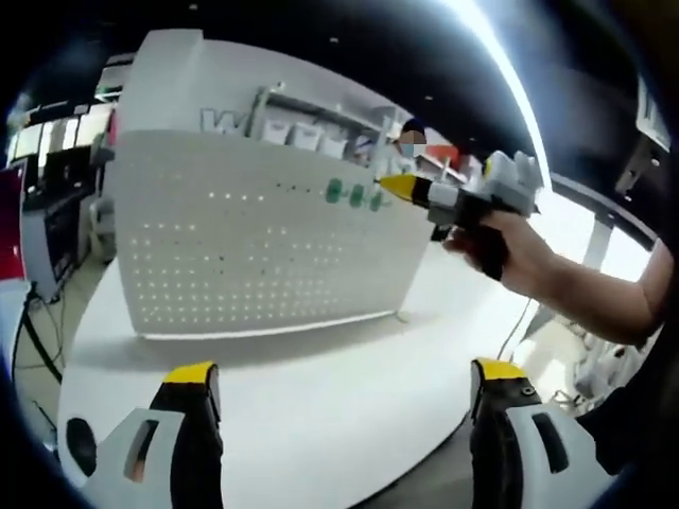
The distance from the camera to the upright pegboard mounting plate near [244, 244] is 13.6 inches.
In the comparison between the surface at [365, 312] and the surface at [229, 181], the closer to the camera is the surface at [229, 181].
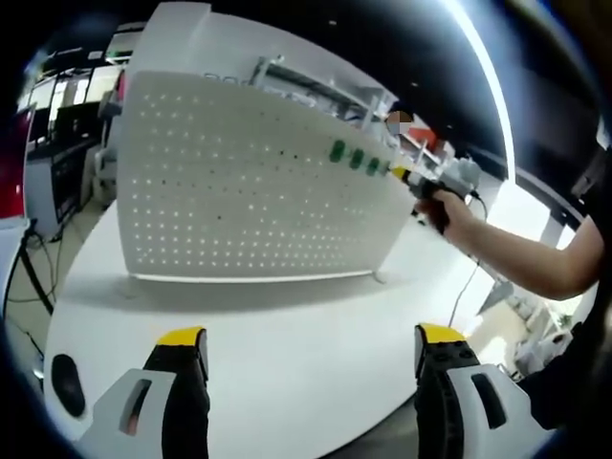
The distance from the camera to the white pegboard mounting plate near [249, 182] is 12.4 inches.
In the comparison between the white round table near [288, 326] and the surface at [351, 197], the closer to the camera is the white round table near [288, 326].
